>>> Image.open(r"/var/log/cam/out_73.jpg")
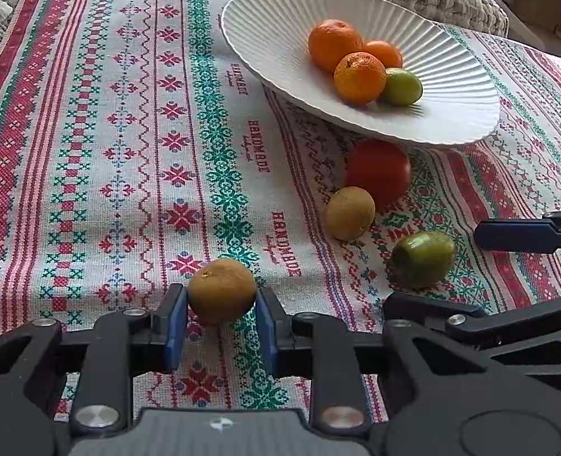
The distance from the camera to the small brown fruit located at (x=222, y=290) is 151 mm.
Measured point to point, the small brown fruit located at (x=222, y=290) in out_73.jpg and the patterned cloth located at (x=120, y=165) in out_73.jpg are 105 mm apart.
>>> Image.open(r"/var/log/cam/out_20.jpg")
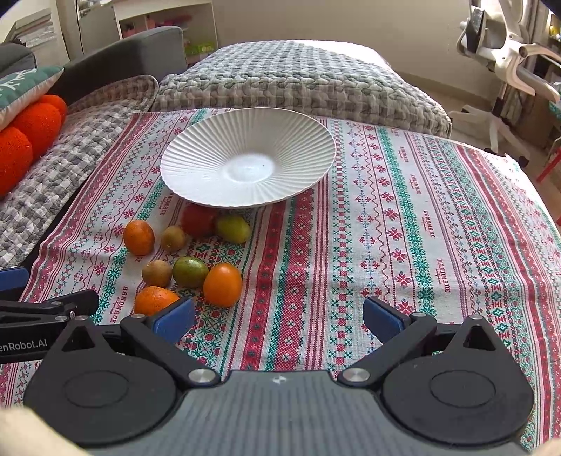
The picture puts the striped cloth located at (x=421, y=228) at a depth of 262 mm.
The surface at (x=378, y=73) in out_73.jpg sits 263 mm from the camera.
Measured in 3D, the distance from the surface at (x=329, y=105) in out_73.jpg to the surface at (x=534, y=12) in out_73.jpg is 2164 mm.
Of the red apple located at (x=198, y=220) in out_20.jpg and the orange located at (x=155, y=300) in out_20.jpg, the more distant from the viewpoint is the red apple.
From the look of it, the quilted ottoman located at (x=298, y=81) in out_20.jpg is 409 mm from the camera.
